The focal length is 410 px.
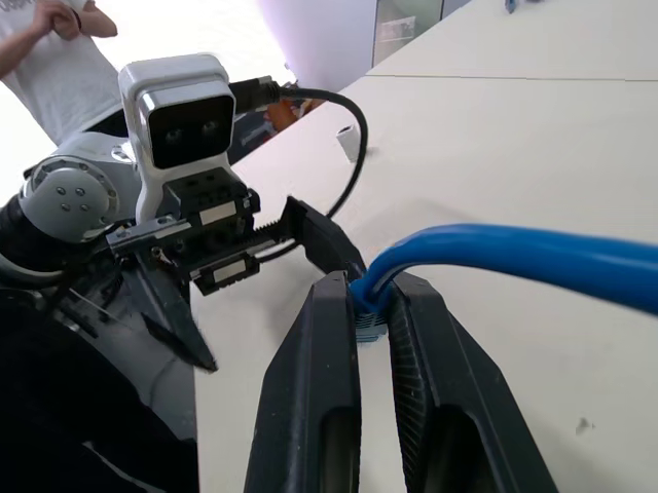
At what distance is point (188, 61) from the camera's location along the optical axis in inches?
6.75

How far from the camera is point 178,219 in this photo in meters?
0.192

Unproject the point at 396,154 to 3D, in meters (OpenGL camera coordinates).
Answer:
(0.070, 0.096, -0.409)

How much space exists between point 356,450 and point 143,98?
0.516 ft

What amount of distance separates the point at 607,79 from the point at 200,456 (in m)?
0.410

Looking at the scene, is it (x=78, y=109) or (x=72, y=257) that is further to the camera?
(x=78, y=109)

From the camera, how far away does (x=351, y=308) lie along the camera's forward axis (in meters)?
0.078

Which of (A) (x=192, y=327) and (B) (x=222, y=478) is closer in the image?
(A) (x=192, y=327)

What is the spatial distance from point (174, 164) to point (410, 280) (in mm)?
146

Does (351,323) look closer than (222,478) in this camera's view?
Yes

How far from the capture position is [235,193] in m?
0.200

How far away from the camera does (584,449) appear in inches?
5.79

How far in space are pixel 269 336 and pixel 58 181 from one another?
16.6 cm

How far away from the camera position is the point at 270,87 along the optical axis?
19.8cm

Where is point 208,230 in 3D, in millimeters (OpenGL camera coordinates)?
(-58, 10, -200)

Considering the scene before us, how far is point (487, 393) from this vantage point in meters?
0.062

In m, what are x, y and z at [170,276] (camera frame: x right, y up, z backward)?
(-0.072, -0.012, -0.186)

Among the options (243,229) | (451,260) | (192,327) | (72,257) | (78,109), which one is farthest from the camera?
(78,109)

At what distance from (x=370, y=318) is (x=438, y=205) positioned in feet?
0.764

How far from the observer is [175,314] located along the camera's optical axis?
15.4cm

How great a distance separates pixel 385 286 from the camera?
0.261 feet

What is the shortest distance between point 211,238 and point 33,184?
0.134 metres

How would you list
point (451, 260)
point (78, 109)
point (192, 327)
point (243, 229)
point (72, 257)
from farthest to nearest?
point (78, 109)
point (72, 257)
point (243, 229)
point (192, 327)
point (451, 260)
